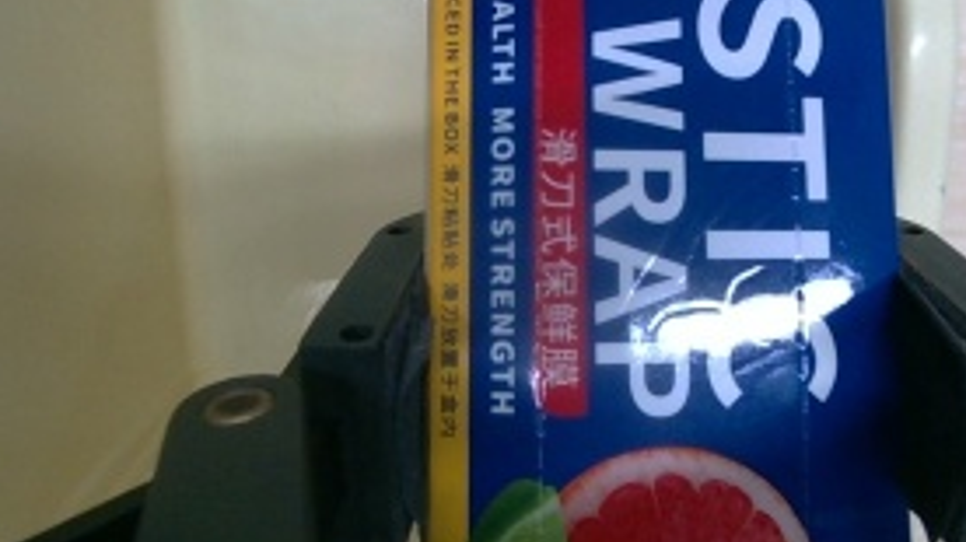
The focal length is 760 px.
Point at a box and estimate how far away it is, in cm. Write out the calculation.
Pixel: (659, 243)
Endpoints: (432, 216), (890, 216)
Size in the image = 890 − 432 = 458 px
Actual size ≈ 5.2 cm
Distance from the camera = focal length × actual size ÷ size in the image = 760 × 5.2 ÷ 458 = 8.6 cm
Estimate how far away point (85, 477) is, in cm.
17.5
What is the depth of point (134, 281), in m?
0.21
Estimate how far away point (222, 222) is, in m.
0.24
